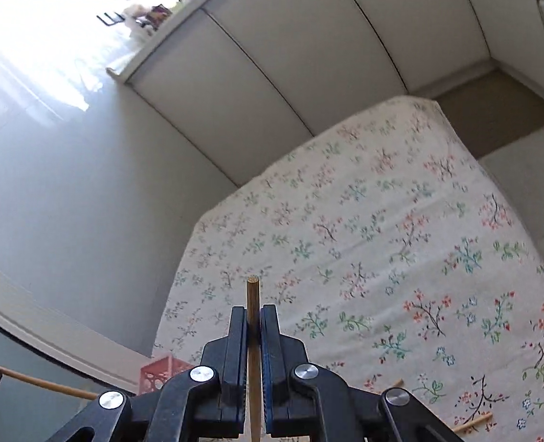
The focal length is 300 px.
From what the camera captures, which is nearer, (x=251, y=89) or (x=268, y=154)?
(x=251, y=89)

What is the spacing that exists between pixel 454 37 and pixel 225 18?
785 mm

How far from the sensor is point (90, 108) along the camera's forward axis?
748 millimetres

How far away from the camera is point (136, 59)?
2.797 feet

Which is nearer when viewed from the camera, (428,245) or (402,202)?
(428,245)

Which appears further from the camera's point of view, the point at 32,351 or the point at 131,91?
the point at 131,91

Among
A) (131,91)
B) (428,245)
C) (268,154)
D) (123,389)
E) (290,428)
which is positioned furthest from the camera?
(268,154)

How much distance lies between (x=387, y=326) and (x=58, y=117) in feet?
2.977

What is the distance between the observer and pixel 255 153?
1163mm

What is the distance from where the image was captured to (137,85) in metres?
0.942

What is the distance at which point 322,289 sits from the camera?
1.273 ft

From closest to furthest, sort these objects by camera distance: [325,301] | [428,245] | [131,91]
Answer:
[428,245]
[325,301]
[131,91]

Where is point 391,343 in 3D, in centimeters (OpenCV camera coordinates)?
(13.1, 12.9, 27.9)

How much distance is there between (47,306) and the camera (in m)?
0.364

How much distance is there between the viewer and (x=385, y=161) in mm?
456

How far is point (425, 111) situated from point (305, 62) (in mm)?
547

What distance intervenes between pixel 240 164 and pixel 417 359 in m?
1.061

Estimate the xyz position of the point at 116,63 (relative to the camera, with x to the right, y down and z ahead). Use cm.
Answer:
(-59.0, -62.6, 90.6)

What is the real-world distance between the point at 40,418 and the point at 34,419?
1.2cm

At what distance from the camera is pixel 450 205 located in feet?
1.084

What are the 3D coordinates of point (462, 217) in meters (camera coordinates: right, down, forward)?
(0.236, -0.009, 0.310)

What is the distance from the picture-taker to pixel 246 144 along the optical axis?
1130 millimetres
